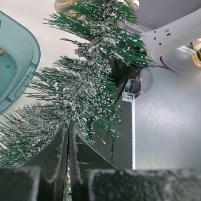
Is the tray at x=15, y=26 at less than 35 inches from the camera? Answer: Yes
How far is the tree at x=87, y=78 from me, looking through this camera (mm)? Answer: Approx. 158 millimetres
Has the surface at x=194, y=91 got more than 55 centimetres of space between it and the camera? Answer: Yes
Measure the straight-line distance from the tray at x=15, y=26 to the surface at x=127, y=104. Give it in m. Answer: Approx. 0.368 metres
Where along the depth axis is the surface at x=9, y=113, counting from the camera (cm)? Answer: Approx. 46.2 centimetres
